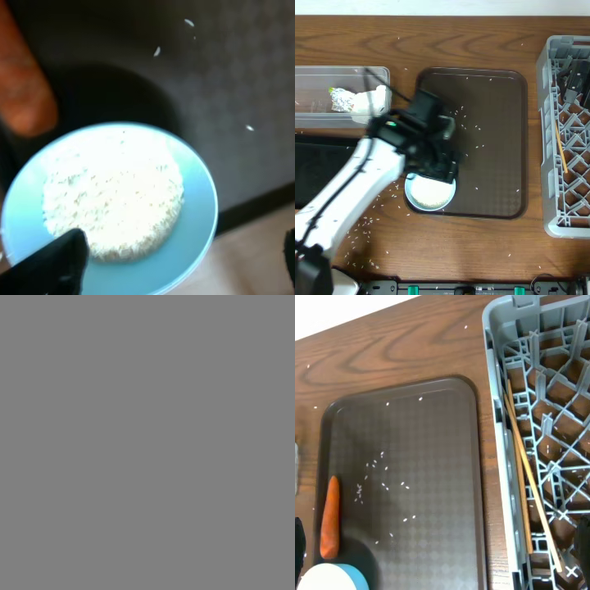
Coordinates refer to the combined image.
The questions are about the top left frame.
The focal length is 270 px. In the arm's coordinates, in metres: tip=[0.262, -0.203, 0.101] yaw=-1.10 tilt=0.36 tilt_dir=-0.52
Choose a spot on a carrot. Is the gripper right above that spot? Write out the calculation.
Carrot: pixel (5, 66)
Where the gripper would land: (145, 164)
Error right in the image ≈ -0.071 m
Error up in the image ≈ 0.061 m
Image right, in the arm's axes = (cos(yaw), sin(yaw)) = (cos(-1.10), sin(-1.10)) = (0.454, -0.891)
Image up, in the arm's axes = (-sin(yaw), cos(yaw)) = (0.891, 0.454)
Move = error right · image right + error up · image up = -0.071 · (0.454, -0.891) + 0.061 · (0.891, 0.454) = (0.022, 0.091) m
Goal = tip + move = (0.262, -0.203) + (0.022, 0.091) = (0.284, -0.112) m
Distance to move = √(0.022² + 0.091²) = 0.094 m
Lined up (within 0.02 m)? 0.094 ≥ 0.02, so no
